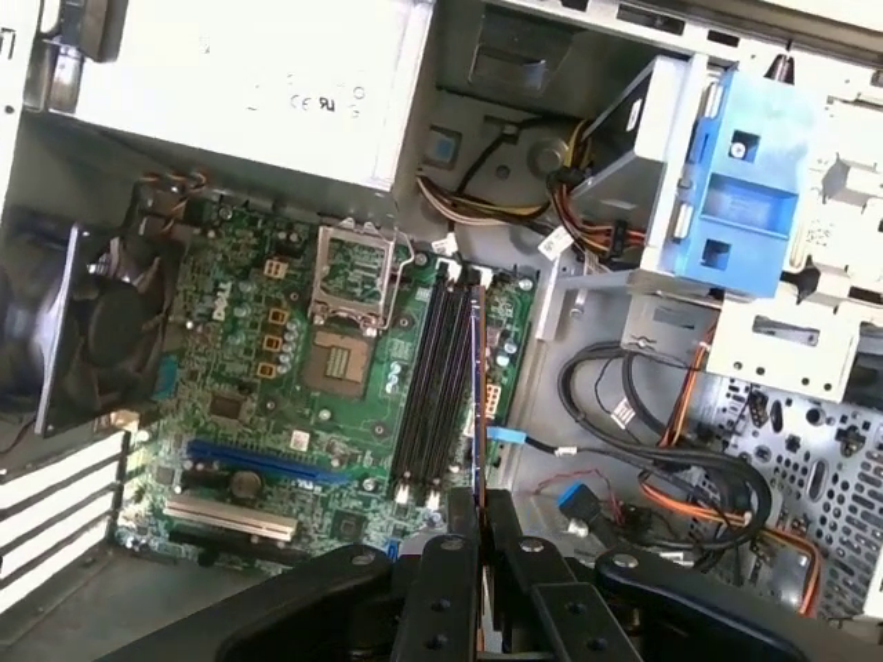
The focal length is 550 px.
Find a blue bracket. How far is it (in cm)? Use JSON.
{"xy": [740, 189], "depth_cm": 21.6}
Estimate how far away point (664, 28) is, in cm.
20.9
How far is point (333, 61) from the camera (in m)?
0.21
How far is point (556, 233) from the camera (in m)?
0.34
